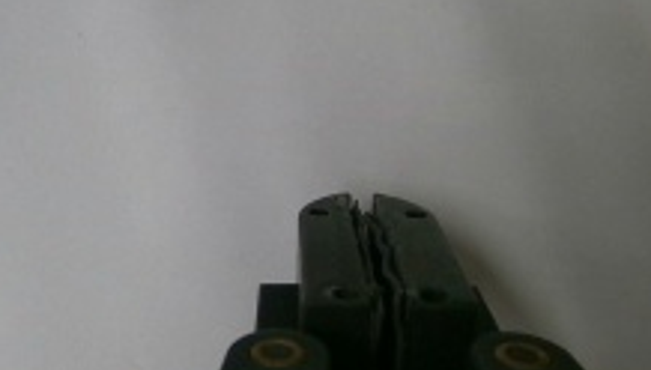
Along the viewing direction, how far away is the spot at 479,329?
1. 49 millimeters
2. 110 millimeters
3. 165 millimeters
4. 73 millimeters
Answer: 4.
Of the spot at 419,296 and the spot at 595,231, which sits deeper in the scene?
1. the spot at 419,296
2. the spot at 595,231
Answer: 2.
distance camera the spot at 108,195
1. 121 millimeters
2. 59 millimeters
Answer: 1.
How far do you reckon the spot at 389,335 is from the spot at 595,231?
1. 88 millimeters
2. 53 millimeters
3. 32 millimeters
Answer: 2.
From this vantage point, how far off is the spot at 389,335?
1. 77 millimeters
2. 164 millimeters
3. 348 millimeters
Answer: 1.
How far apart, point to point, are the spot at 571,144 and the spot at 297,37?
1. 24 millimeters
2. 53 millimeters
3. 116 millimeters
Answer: 2.
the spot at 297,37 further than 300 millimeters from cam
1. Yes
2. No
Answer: 2.
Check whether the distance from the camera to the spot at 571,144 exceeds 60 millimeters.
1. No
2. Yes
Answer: 2.
